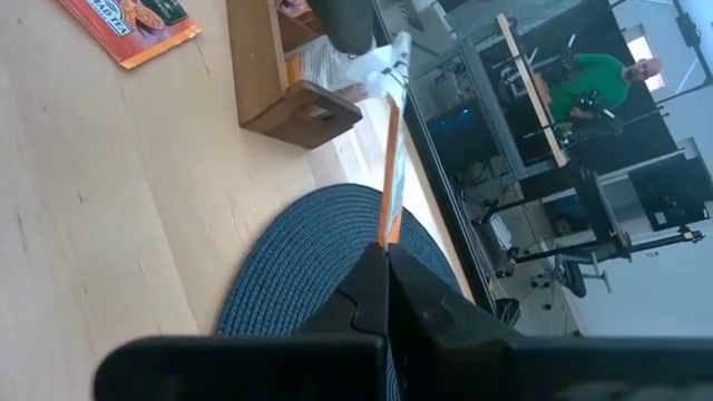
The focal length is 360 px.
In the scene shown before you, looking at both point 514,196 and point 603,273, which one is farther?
point 603,273

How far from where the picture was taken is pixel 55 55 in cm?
18.6

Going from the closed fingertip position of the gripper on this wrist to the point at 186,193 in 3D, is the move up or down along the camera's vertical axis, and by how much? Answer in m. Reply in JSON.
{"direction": "up", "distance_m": 0.022}

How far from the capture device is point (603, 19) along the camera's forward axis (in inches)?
129.53

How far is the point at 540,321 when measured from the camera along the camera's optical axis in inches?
151.51

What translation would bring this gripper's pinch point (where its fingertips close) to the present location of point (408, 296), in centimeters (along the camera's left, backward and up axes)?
(-0.1, 3.4, -0.2)

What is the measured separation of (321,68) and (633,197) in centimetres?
398.3

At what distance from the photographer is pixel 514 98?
337.3 cm

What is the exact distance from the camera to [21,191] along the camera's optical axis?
6.20 inches

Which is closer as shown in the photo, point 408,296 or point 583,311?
point 408,296

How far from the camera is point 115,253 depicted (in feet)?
0.59

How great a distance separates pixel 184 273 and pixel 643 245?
3.81m

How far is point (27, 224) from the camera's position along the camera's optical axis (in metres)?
0.16

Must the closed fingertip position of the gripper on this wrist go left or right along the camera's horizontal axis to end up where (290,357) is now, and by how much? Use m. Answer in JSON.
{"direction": "left", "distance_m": 0.017}

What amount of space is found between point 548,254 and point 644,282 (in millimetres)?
1277

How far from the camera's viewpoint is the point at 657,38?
10.638 feet

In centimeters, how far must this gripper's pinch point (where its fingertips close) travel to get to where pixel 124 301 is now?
14.2

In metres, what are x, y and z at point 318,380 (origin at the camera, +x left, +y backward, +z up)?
(0.004, -0.036, -0.018)

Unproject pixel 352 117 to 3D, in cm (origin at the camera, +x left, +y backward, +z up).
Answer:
(0.1, -29.8, 6.7)

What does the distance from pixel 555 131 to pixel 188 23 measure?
11.959 feet

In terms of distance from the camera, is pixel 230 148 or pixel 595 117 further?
pixel 595 117

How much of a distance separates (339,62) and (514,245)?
4.02 m

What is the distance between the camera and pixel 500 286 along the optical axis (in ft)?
11.11

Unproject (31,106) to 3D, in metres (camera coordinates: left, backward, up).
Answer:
(0.153, -0.170, 0.044)

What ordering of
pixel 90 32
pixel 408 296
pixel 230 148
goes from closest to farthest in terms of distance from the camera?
pixel 408 296
pixel 90 32
pixel 230 148

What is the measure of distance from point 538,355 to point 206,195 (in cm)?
22.4

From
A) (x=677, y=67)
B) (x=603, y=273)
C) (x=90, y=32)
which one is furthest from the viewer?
(x=603, y=273)
